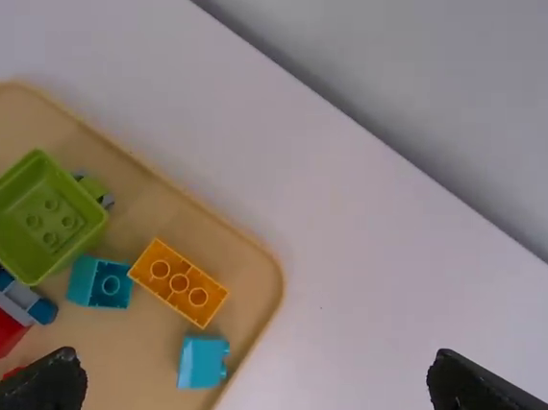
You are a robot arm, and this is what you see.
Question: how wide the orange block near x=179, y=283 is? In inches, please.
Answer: 1.3

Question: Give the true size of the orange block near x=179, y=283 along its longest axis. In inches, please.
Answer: 2.6

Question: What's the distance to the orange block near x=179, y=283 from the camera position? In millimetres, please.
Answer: 262

